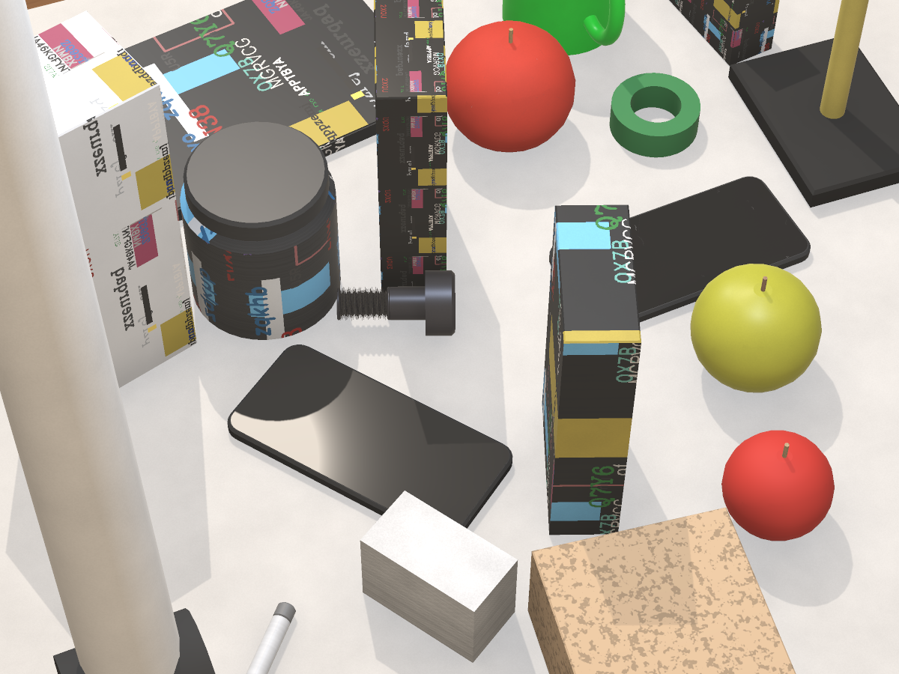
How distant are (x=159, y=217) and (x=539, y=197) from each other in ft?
0.889

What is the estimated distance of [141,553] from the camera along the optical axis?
810 millimetres

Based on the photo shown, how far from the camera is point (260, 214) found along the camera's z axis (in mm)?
1148

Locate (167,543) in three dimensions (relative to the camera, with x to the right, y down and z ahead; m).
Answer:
(-0.152, 0.112, 1.136)

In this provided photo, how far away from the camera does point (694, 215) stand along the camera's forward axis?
1275 mm

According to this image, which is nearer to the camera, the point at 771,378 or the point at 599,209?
the point at 599,209

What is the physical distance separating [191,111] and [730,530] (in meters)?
0.463

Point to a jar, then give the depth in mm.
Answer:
(261, 231), 1147 mm

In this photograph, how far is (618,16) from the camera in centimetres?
130.5

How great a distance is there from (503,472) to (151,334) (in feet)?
0.701

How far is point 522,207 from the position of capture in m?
1.289

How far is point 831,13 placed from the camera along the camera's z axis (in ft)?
4.587

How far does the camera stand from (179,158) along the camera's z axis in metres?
1.298

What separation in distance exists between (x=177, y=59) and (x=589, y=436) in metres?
0.440

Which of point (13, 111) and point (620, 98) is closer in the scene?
point (13, 111)

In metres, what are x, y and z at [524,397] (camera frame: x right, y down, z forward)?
(0.042, 0.034, 1.199)

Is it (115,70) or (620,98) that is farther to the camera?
(620,98)

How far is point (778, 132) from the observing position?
1.309 meters
